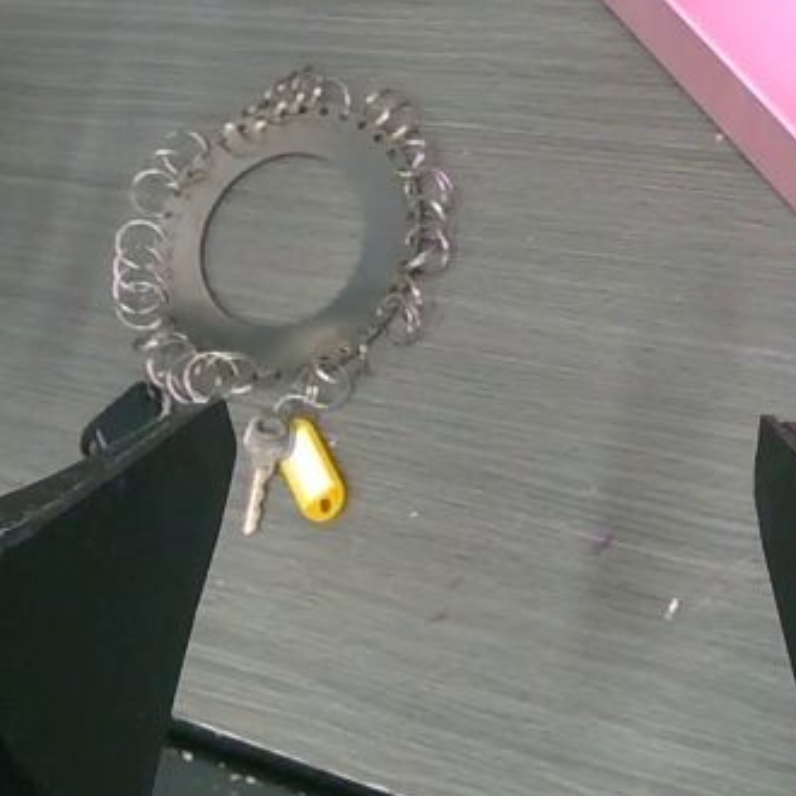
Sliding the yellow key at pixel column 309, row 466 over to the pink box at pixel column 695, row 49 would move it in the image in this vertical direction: up.
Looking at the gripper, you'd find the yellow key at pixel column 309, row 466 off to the left in this shot.
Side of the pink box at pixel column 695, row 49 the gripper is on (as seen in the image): left
